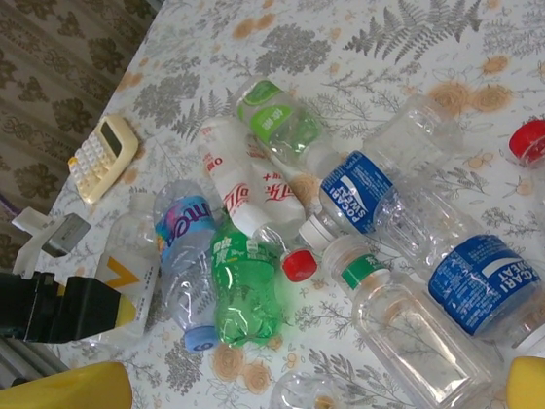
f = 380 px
1. Would the camera flash's light be stronger by the time it reached the calculator than at the red cap seen at <528, 143>?
A) no
B) yes
A
2. If each half of the frame held a separate inventory, which half's inventory, right or left, would be missing the calculator?
A) left
B) right
B
3. To slide the red cap seen at <528, 143> toward the calculator, which way do I push it, left or right, from the camera's view?
A) left
B) right
A
4. Swiping on a touchscreen showing this image from the red cap seen at <528, 143> straight over to the green bottle seen at <249, 314>, would the swipe go left or right?
A) left
B) right
A
5. When carrying the white cap seen at <312, 231> past obstacles, does the arm need less clearance than with the green bottle seen at <249, 314>?
A) no
B) yes
B
6. Moving straight from the camera at a steady speed, which of the green bottle seen at <249, 314> or the calculator would be reached later?
A) the green bottle
B) the calculator
B
